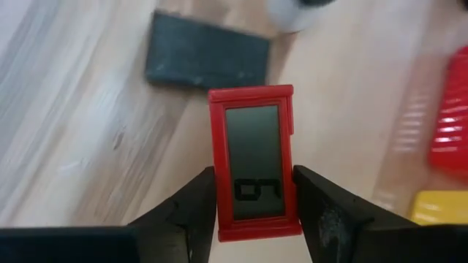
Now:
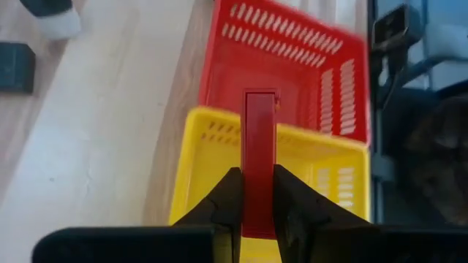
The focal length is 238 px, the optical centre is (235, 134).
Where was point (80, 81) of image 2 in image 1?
[304, 92]
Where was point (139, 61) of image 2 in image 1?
[366, 74]
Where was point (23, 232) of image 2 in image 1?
out of view
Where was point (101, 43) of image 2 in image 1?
[329, 44]
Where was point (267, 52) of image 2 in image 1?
out of view
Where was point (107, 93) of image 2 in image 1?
[330, 113]
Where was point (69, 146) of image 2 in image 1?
hidden
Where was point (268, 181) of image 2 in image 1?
on the gripper
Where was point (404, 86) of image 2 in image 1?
out of view
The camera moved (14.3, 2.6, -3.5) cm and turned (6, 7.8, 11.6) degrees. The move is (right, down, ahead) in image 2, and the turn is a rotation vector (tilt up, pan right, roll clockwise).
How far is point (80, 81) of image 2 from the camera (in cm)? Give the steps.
In image 1: (304, 92)
Lens distortion: small
Without the rotation = (304, 92) rotated by (-6, -7.8, -11.6) degrees = (263, 109)
Shift in x = 263 - 80 = 183 px
Pixels from centre = 263 - 235 = 28 px
Depth = (focal length * move right - pixels from centre * move ahead) / shift = (238 * 14.3 - 28 * (-3.5)) / 183 = (3403.4 - (-98)) / 183 = 3501.4 / 183 = 19.1 cm
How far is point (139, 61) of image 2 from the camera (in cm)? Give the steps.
In image 1: (366, 74)
Lens distortion: small
Without the rotation = (366, 74) rotated by (-6, -7.8, -11.6) degrees = (313, 83)
Shift in x = 313 - 139 = 174 px
Pixels from centre = 313 - 235 = 78 px
Depth = (focal length * move right - pixels from centre * move ahead) / shift = (238 * 14.3 - 78 * (-3.5)) / 174 = (3403.4 - (-273)) / 174 = 3676.4 / 174 = 21.1 cm
